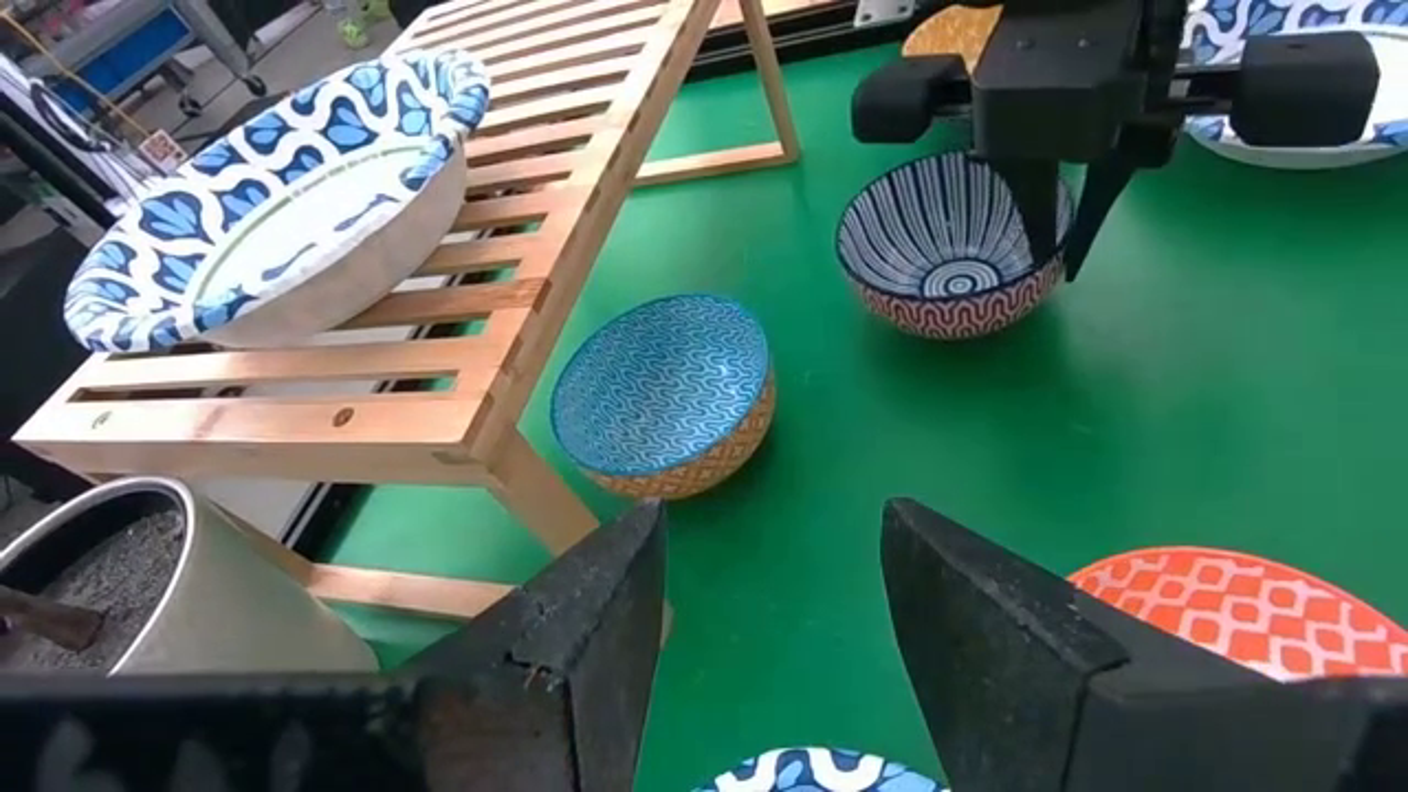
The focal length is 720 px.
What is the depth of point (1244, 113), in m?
0.26
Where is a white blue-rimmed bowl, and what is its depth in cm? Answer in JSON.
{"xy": [300, 216], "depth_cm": 33.4}
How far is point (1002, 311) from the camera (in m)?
0.35
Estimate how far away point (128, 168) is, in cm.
289.1
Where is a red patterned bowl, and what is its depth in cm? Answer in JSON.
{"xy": [940, 267], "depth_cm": 42.6}
